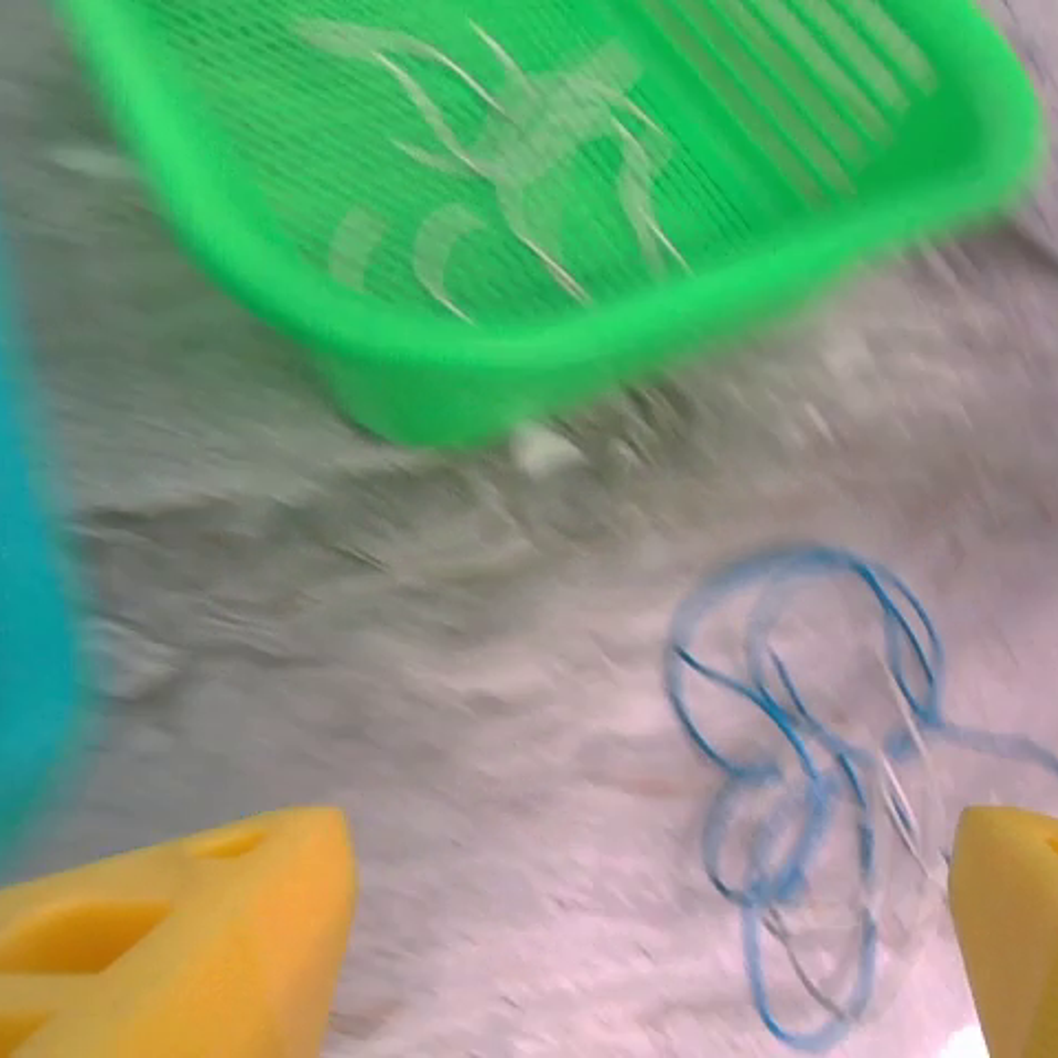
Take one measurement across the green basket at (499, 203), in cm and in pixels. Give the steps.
Physical span ≈ 19.6 cm
Edge pixels: (175, 223), (957, 223)
Span in pixels = 957 − 175 = 782 px
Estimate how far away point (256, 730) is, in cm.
22.3
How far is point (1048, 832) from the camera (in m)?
0.082
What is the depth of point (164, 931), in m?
0.065
